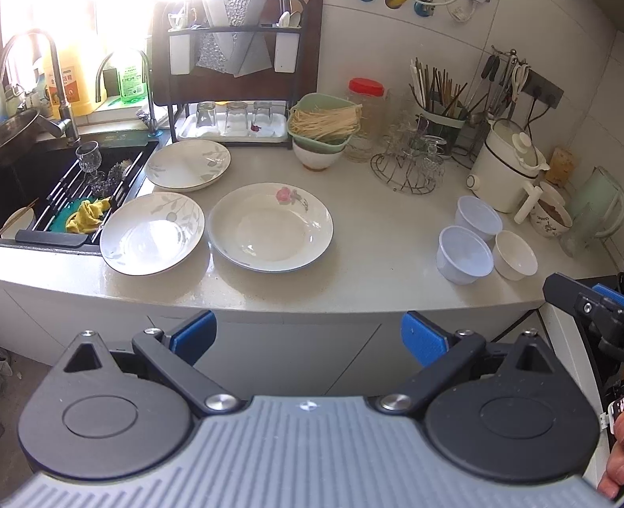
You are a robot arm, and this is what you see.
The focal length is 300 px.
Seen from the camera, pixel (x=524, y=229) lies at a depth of 25.6 in.
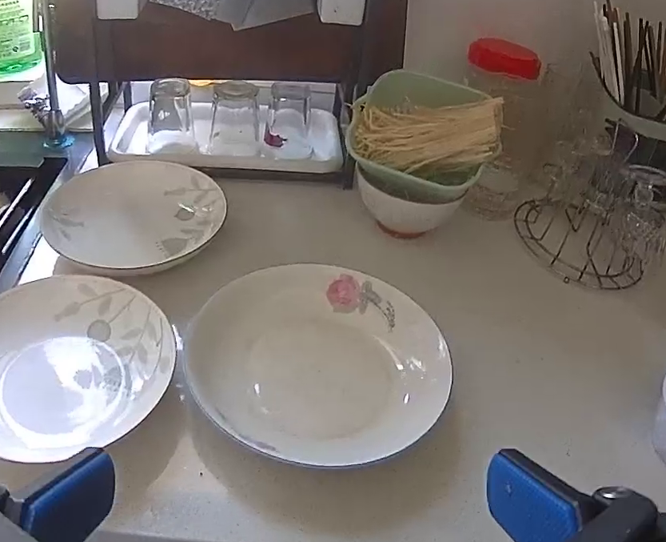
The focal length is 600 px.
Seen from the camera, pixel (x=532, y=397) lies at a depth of 19.2 in.
